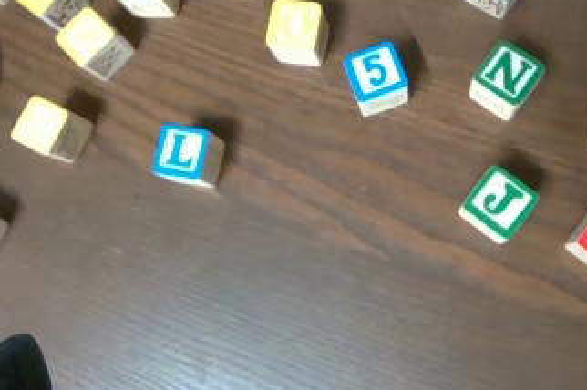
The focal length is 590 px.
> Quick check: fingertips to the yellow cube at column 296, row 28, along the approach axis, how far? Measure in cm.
~28.1 centimeters
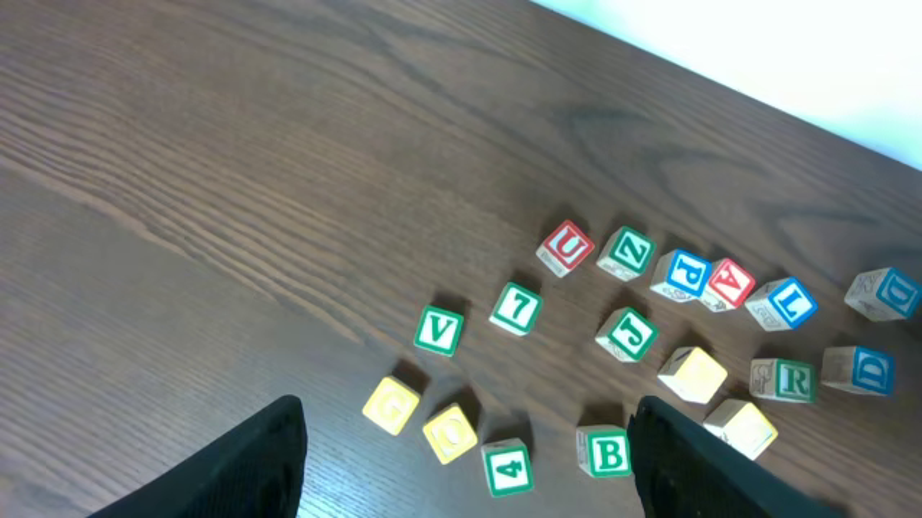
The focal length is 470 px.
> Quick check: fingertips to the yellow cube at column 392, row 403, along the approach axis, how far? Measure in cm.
~18.0 centimeters
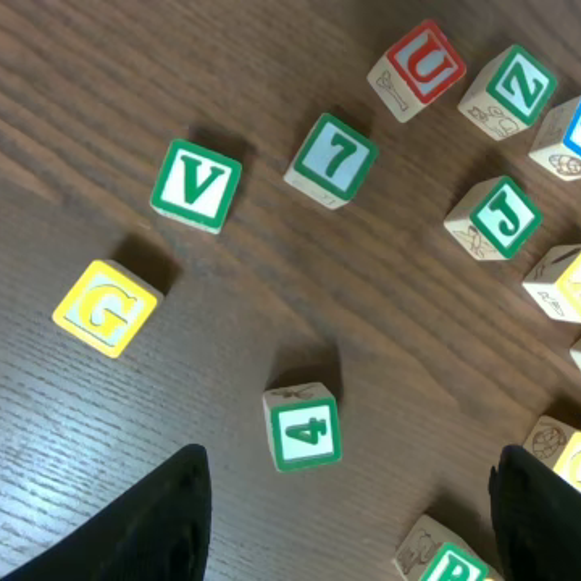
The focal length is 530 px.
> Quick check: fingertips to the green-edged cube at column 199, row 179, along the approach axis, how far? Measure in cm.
~14.4 centimeters
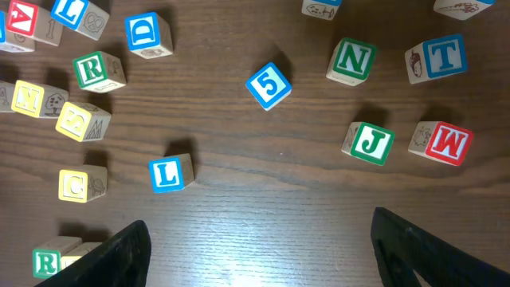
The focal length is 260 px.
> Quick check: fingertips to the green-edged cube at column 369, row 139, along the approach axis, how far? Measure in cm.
~12.6 centimeters
